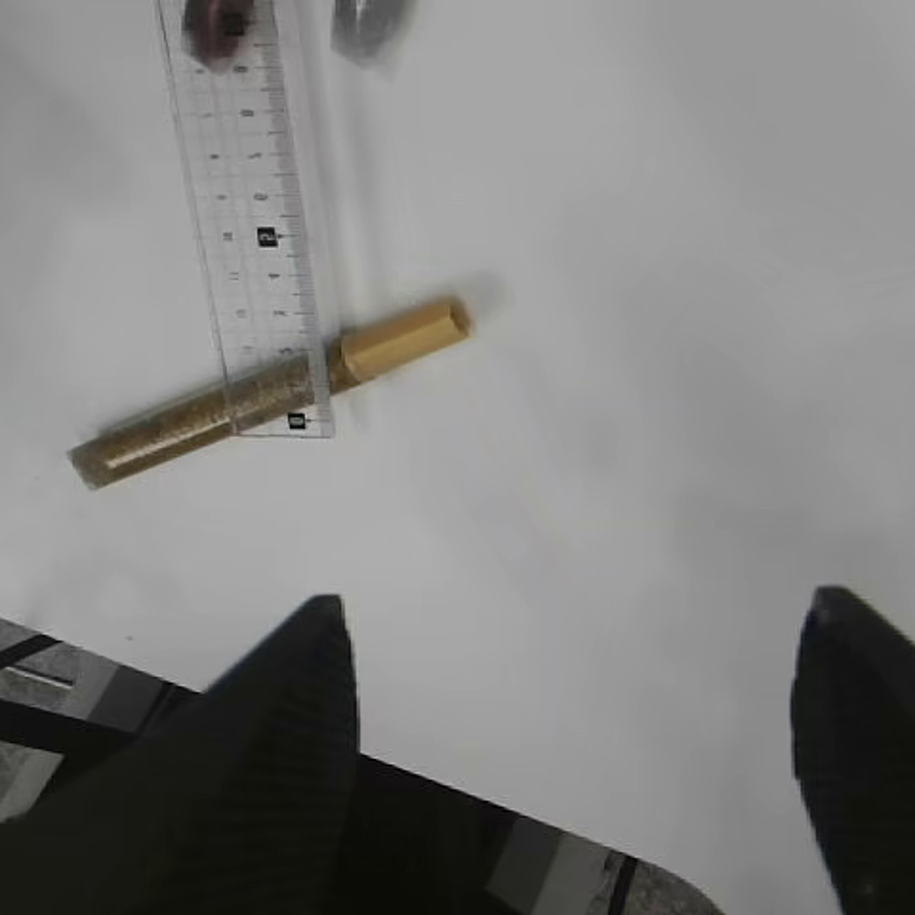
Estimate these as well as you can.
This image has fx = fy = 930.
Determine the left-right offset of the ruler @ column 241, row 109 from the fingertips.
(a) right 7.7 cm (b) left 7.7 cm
(b) left 7.7 cm
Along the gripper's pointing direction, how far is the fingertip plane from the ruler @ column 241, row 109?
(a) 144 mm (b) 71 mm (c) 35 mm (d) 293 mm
(a) 144 mm
